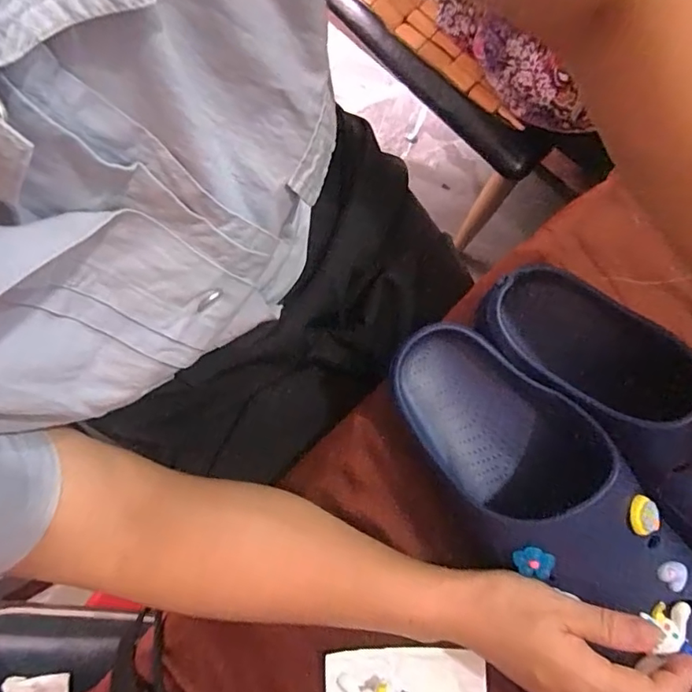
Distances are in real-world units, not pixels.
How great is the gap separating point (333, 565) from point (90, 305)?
222 mm

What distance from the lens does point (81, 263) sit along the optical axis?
0.228m

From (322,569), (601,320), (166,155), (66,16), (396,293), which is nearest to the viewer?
(66,16)

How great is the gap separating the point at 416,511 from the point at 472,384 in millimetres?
105

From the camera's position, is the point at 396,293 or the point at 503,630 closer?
the point at 503,630

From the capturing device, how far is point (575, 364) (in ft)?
1.259

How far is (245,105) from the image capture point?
0.731ft

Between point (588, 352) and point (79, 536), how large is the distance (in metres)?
0.374

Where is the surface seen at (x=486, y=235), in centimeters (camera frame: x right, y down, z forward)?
(29.9, -23.3, 106.0)

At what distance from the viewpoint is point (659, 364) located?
0.350 metres

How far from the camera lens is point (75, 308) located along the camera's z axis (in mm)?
241

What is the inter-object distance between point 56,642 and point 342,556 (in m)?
0.412

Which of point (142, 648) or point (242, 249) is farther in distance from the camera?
point (142, 648)

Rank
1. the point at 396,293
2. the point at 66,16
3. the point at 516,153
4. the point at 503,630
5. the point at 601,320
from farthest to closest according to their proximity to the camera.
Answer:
1. the point at 516,153
2. the point at 396,293
3. the point at 601,320
4. the point at 503,630
5. the point at 66,16

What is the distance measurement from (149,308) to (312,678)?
301 millimetres

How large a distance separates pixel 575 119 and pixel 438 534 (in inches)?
19.08

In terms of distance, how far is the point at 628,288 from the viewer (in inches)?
16.47

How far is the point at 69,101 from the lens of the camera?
0.171m

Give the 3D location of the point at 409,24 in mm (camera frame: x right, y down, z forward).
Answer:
(85, -423, 660)

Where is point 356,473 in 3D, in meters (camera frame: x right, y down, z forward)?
(0.009, 0.101, 0.402)

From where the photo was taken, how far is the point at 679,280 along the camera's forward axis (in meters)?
0.412

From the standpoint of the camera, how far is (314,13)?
21.1 cm

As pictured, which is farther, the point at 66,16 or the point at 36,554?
the point at 36,554
